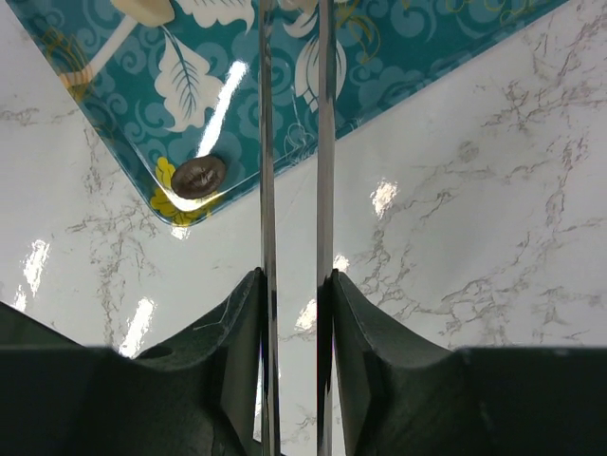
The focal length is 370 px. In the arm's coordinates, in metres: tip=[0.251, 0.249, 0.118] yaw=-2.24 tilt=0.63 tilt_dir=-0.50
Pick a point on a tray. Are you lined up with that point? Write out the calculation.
Tray: at (123, 68)
Going straight down, the gripper lands at: (317, 221)
Offset right in the image ≈ -0.124 m
Offset up in the image ≈ 0.099 m
Image right, in the arm's axes = (cos(yaw), sin(yaw)) = (cos(-2.24), sin(-2.24)) = (-0.620, -0.784)
Image up, in the arm's axes = (-sin(yaw), cos(yaw)) = (0.784, -0.620)
Move = offset right · image right + offset up · image up = -0.124 · (-0.620, -0.784) + 0.099 · (0.784, -0.620) = (0.154, 0.036) m
Target = tip + move = (0.251, 0.249) + (0.154, 0.036) = (0.405, 0.285) m
Distance to move = √(0.154² + 0.036²) = 0.158 m
Lined up (within 0.02 m)? 0.158 ≥ 0.02, so no
